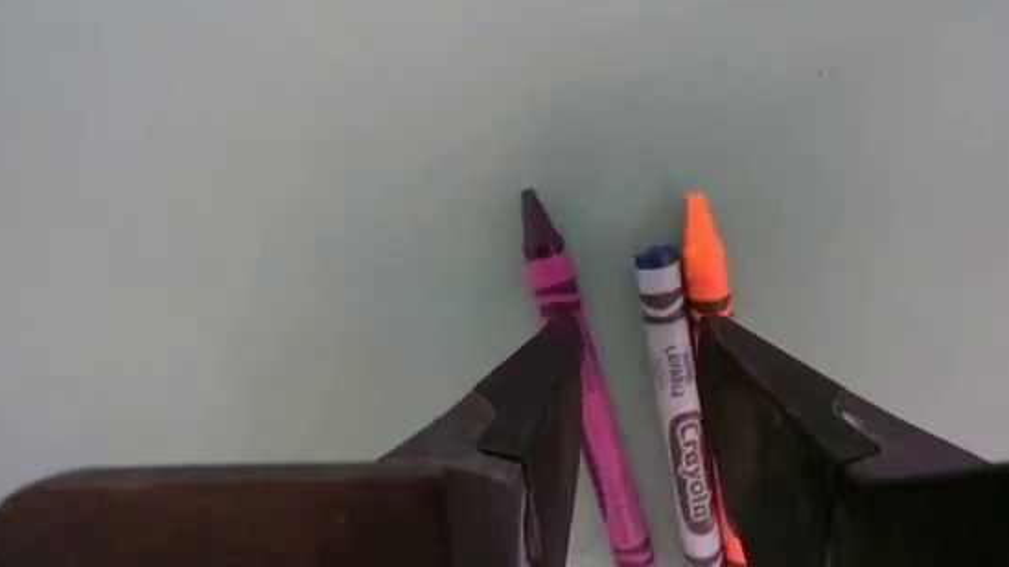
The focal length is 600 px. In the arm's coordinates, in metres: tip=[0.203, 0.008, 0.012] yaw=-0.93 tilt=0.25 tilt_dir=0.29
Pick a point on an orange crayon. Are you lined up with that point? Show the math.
Orange crayon: pixel (704, 256)
Spot straight below the gripper: (613, 302)
Error right in the picture ≈ 0.018 m
Error up in the picture ≈ 0.013 m
Picture right, in the arm's axes = (cos(yaw), sin(yaw)) = (cos(-0.93), sin(-0.93)) = (0.598, -0.802)
Picture up, in the arm's axes = (-sin(yaw), cos(yaw)) = (0.802, 0.598)
Move = error right · picture right + error up · picture up = 0.018 · (0.598, -0.802) + 0.013 · (0.802, 0.598) = (0.021, -0.007) m
New position = tip + move = (0.203, 0.008) + (0.021, -0.007) = (0.224, 0.001) m
Length of the move = √(0.021² + (-0.007)²) = 0.022 m
Lined up (within 0.02 m)? 0.022 ≥ 0.02, so no
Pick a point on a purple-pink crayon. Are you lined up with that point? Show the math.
Purple-pink crayon: pixel (549, 266)
Spot straight below the gripper: (613, 302)
Error right in the picture ≈ -0.016 m
Error up in the picture ≈ 0.011 m
Picture right, in the arm's axes = (cos(yaw), sin(yaw)) = (cos(-0.93), sin(-0.93)) = (0.598, -0.802)
Picture up, in the arm's axes = (-sin(yaw), cos(yaw)) = (0.802, 0.598)
Move = error right · picture right + error up · picture up = -0.016 · (0.598, -0.802) + 0.011 · (0.802, 0.598) = (-0.001, 0.019) m
New position = tip + move = (0.203, 0.008) + (-0.001, 0.019) = (0.202, 0.027) m
Length of the move = √((-0.001)² + 0.019²) = 0.019 m
Lined up (within 0.02 m)? 0.019 < 0.02, so yes
